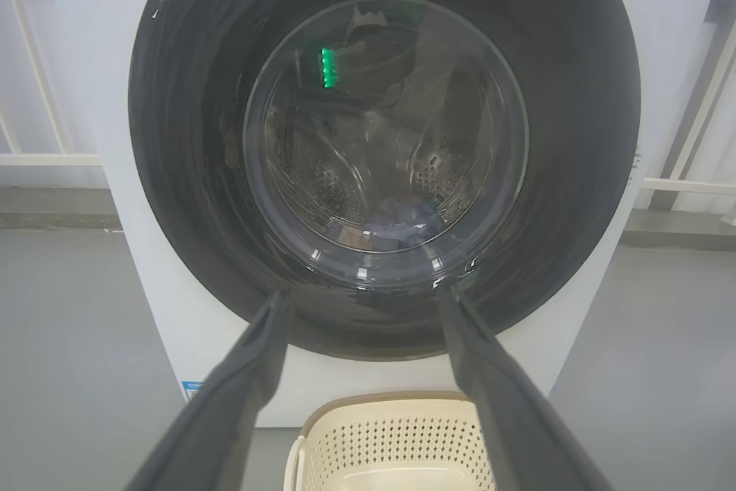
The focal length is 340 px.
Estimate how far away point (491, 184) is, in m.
0.38
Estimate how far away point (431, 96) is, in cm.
33.8
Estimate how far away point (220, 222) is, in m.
0.36
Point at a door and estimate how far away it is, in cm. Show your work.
Pixel: (556, 202)
Opposite edges: (140, 177), (629, 177)
Size in pixels = 629 − 140 = 489 px
Real size ≈ 49.3 cm
Distance = focal length × real size ÷ size in pixels = 340 × 49.3 ÷ 489 = 34.3 cm
